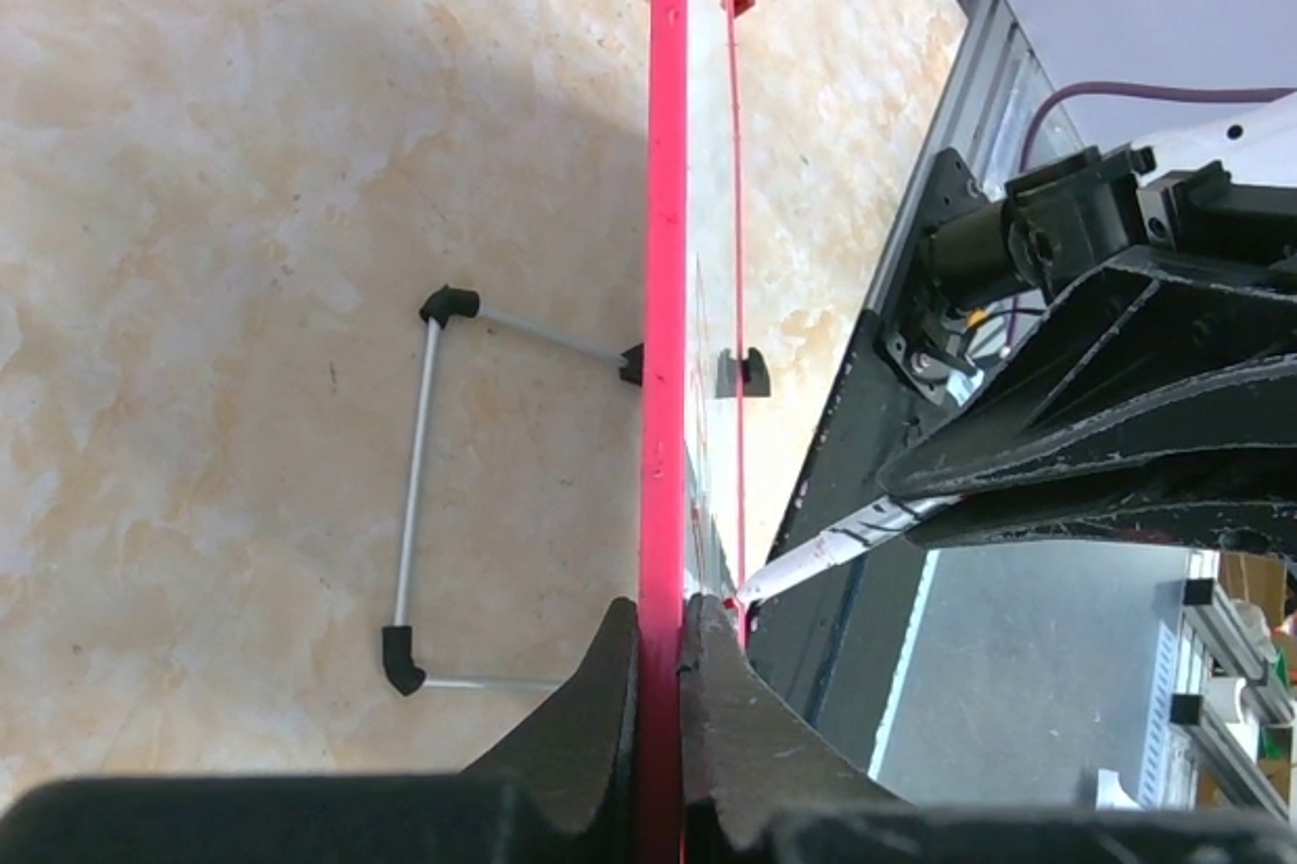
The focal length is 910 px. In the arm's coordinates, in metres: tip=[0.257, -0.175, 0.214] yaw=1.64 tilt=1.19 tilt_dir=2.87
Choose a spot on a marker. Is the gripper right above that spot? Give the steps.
Marker: at (888, 517)
Where the gripper would land: (282, 653)
Error right in the image ≈ 0.094 m
Error up in the image ≈ 0.032 m
Image right, in the arm's axes = (cos(yaw), sin(yaw)) = (cos(1.64), sin(1.64)) = (-0.069, 0.998)
Image up, in the arm's axes = (-sin(yaw), cos(yaw)) = (-0.998, -0.069)
Move = error right × image right + error up × image up = 0.094 × (-0.069, 0.998) + 0.032 × (-0.998, -0.069) = (-0.038, 0.092) m
Target = tip + move = (0.257, -0.175) + (-0.038, 0.092) = (0.219, -0.083) m
Length of the move = √((-0.038)² + 0.092²) = 0.100 m
Lined up (within 0.02 m)? 0.100 ≥ 0.02, so no
